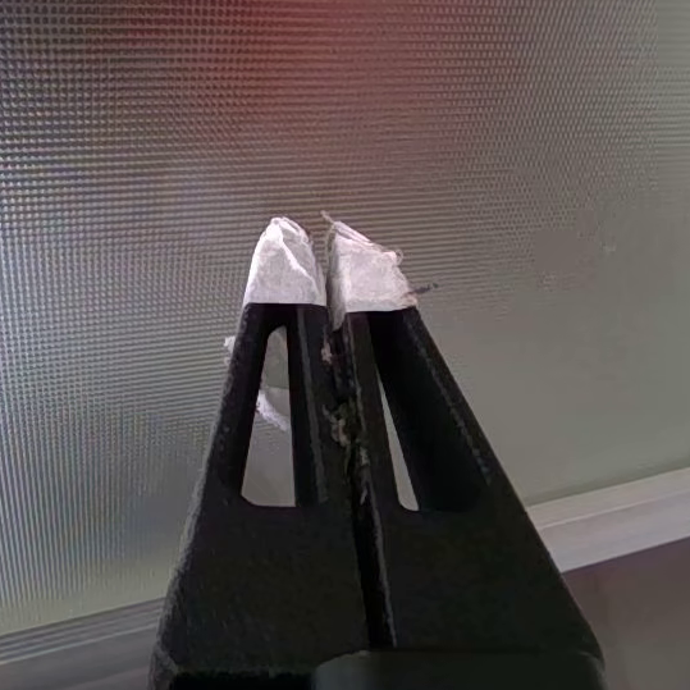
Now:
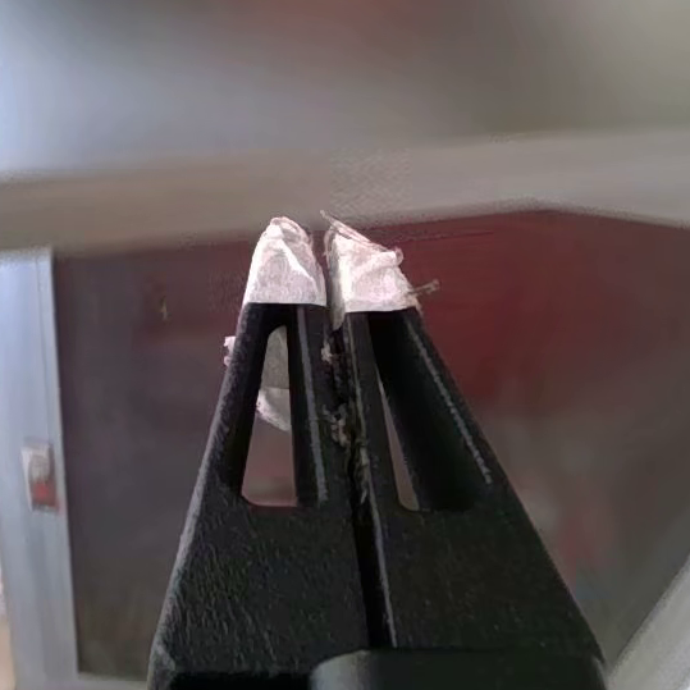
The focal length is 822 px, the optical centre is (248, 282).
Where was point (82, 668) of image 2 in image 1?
out of view
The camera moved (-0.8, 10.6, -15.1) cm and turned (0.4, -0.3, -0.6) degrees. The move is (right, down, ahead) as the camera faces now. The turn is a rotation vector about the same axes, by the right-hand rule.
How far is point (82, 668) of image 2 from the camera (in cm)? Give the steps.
In image 1: out of view, so can't triangulate
Depth ≈ 91.2 cm
